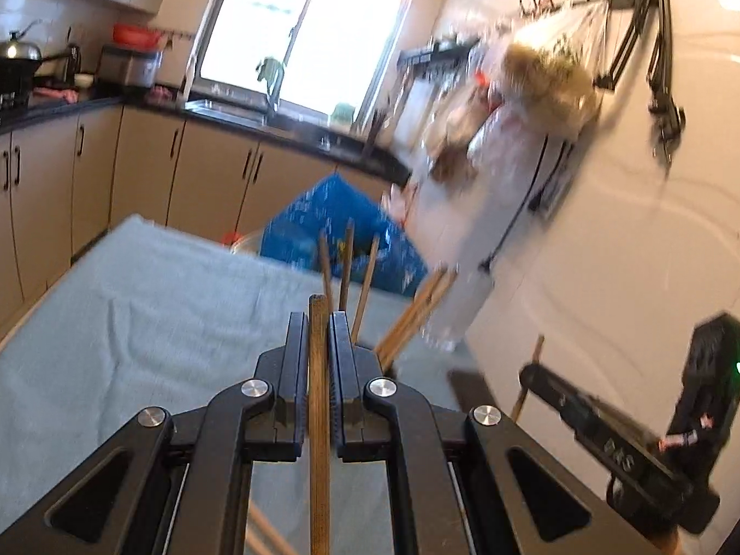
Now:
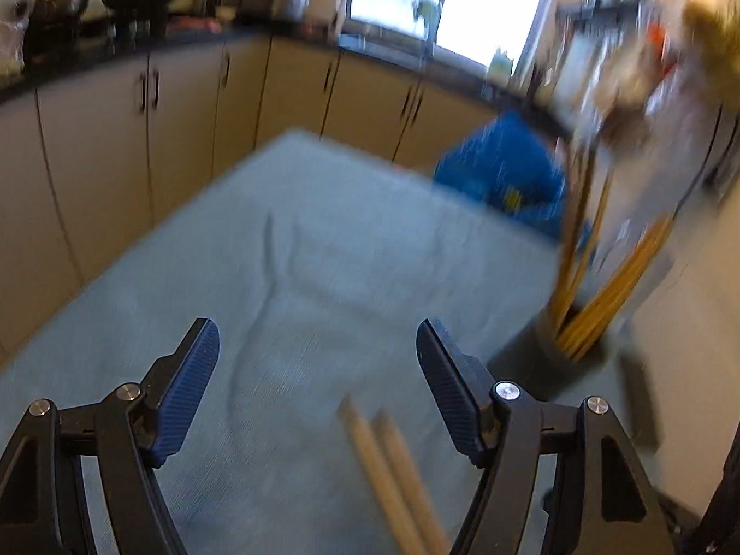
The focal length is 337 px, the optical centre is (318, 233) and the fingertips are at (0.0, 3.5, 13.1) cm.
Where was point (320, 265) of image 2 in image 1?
[154, 337]
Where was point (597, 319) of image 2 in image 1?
[391, 353]
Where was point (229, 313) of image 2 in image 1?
[89, 384]
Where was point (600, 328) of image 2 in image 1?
[391, 359]
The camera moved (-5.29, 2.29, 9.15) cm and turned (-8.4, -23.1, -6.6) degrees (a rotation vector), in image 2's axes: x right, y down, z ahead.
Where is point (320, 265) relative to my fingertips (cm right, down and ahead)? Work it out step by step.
In image 1: (154, 337)
Lens distortion: too large to triangulate
Depth ≈ 34.3 cm
Right of the camera = (x - centre x) × depth / focal length = (320 - 318) × 34.3 / 337 = 0.2 cm
Down from the camera = (y - centre y) × depth / focal length = (265 - 233) × 34.3 / 337 = 3.3 cm
Offset = (right, down, depth) - fingertips = (0.2, 3.3, 34.3) - (0.0, 3.5, 13.1) = (0.2, -0.2, 21.2) cm
Would the fingertips close on that exact spot? no
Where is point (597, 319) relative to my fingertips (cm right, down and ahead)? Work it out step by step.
In image 1: (391, 353)
Lens distortion: too large to triangulate
Depth ≈ 21.0 cm
Right of the camera ≈ 24.3 cm
Down from the camera ≈ 7.5 cm
Offset = (right, down, depth) - fingertips = (24.3, 7.5, 21.0) - (0.0, 3.5, 13.1) = (24.3, 4.0, 7.9) cm
Would the fingertips close on that exact spot? no
